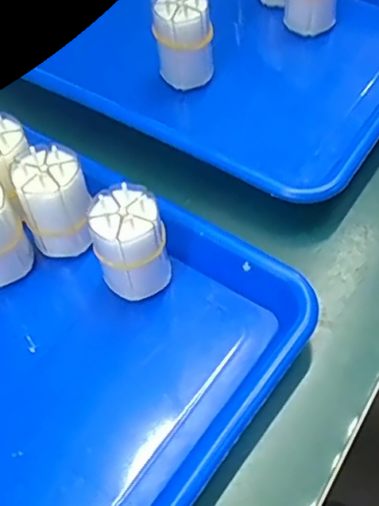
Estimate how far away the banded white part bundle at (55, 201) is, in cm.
35.0
